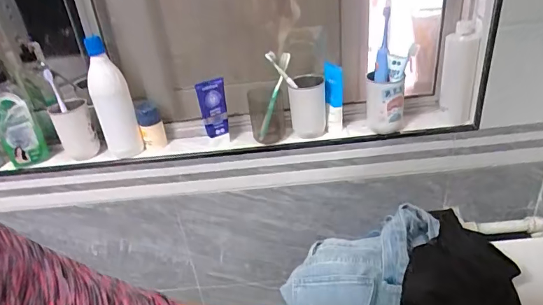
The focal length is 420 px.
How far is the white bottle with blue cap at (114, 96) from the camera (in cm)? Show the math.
Edge pixels: (90, 35), (131, 157)
Real span ≈ 27.4 cm
Span in pixels = √((131 − 90)² + (157 − 35)²) = 129 px
Depth = focal length × real span ÷ span in pixels = 420 × 27.4 ÷ 129 = 89.2 cm
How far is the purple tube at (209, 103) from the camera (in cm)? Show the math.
Edge pixels: (207, 80), (220, 136)
Real span ≈ 12.6 cm
Span in pixels = √((220 − 207)² + (136 − 80)²) = 57 px
Depth = focal length × real span ÷ span in pixels = 420 × 12.6 ÷ 57 = 92.8 cm
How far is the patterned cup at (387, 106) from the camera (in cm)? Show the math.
Edge pixels: (373, 71), (373, 131)
Real span ≈ 13.4 cm
Span in pixels = 131 − 71 = 60 px
Depth = focal length × real span ÷ span in pixels = 420 × 13.4 ÷ 60 = 93.8 cm
